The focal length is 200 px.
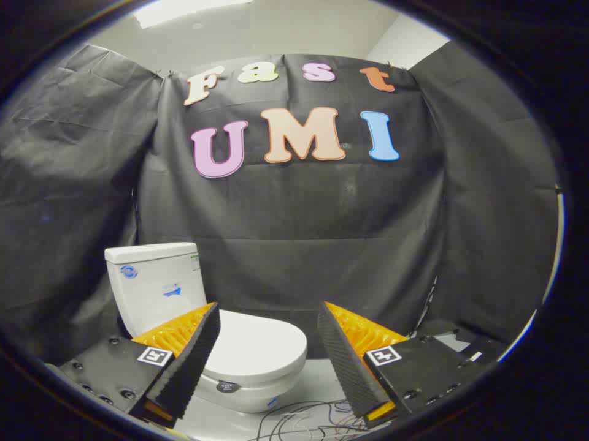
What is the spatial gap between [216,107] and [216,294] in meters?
1.047

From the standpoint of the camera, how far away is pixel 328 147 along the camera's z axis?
79.0 cm

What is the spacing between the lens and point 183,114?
82.7cm

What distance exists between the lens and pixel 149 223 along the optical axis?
791mm

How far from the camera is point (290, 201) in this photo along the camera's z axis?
2.700 feet

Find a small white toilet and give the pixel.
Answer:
(226, 331)

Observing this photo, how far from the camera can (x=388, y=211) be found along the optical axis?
0.818m

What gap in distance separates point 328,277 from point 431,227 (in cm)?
56.9

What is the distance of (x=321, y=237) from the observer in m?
0.823

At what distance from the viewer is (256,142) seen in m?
0.800

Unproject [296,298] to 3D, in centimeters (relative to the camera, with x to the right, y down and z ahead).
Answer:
(1.2, 38.5, 80.8)

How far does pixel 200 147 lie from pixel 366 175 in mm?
771

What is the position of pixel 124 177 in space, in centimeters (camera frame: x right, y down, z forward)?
(-76.8, -24.0, 65.7)

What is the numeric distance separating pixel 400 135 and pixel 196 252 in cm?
108.6

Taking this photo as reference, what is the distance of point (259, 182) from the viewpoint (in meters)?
0.824
